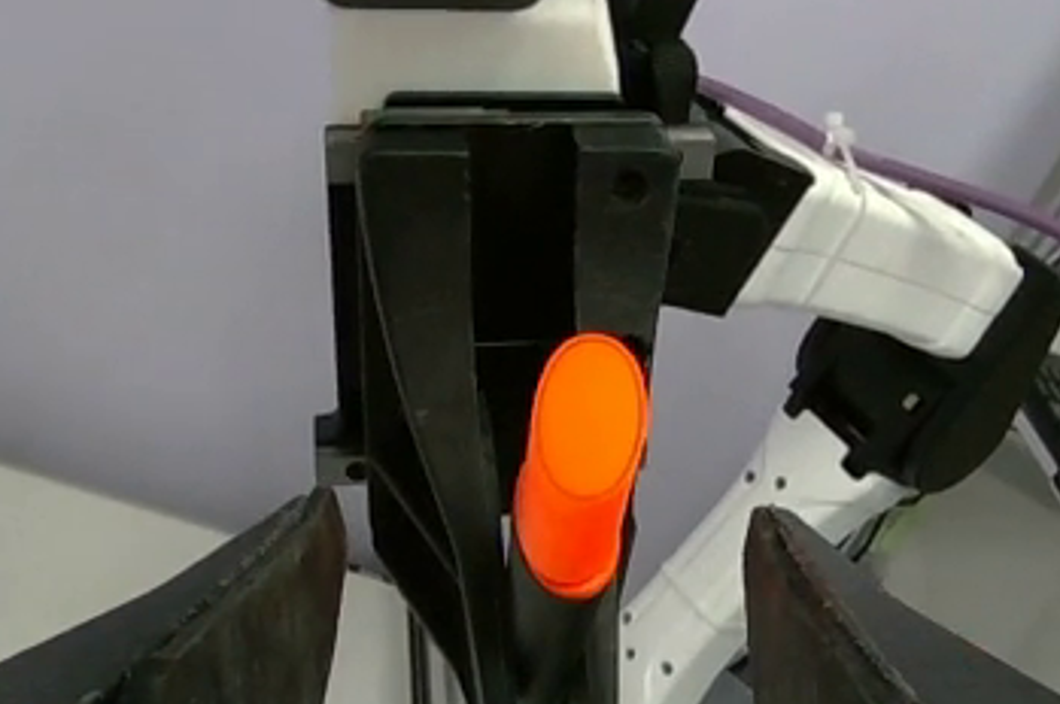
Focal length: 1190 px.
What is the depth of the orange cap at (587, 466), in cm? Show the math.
Physical size ≈ 1.6 cm
Opposite edges: (526, 454), (633, 476)
Apparent size = sqrt((633 - 526)^2 + (476 - 454)^2) = 109 px
Distance from the camera = focal length * physical size / apparent size = 1190 * 1.6 / 109 = 17.5 cm
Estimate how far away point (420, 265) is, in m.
0.23
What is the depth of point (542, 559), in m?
0.19
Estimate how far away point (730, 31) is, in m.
0.78
